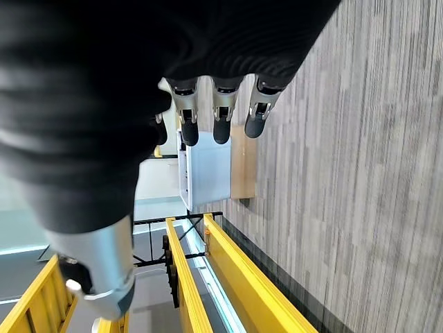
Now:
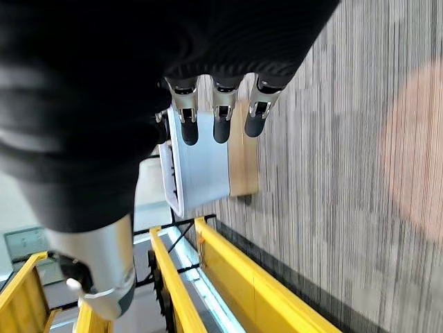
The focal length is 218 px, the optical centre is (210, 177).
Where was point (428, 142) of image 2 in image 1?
[355, 174]
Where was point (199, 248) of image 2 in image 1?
[205, 238]
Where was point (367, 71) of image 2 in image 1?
[325, 118]
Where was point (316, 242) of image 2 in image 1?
[290, 240]
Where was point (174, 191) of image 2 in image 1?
[186, 189]
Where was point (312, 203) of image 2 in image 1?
[289, 210]
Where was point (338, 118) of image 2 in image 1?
[307, 148]
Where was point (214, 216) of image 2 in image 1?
[221, 213]
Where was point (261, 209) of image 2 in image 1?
[255, 211]
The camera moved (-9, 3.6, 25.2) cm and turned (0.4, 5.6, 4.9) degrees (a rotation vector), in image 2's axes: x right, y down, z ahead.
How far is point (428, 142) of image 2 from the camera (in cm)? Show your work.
Same point in image 1: (355, 174)
Lens distortion: small
With the camera's turn undone = (355, 174) rotated by (-0.4, -5.6, -4.9) degrees = (325, 165)
Disparity in x = 325 - 428 = -103 px
Pixels from centre = 325 - 210 = 115 px
Depth = (focal length * move right - pixels from centre * move ahead) / disparity = (218 * (-9) - 115 * 25.2) / (-103) = (-1962 - 2898) / (-103) = -4860 / (-103) = 47.2 cm
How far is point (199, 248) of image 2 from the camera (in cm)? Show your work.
Same point in image 1: (205, 238)
Lens distortion: small
With the camera's turn undone = (205, 238) rotated by (-0.4, -5.6, -4.9) degrees = (189, 241)
Disparity in x = 189 - 199 = -10 px
Pixels from centre = 189 - 210 = -21 px
Depth = (focal length * move right - pixels from centre * move ahead) / disparity = (218 * (-9) - (-21) * 25.2) / (-10) = (-1962 - (-529.2)) / (-10) = -1432.8 / (-10) = 143.3 cm
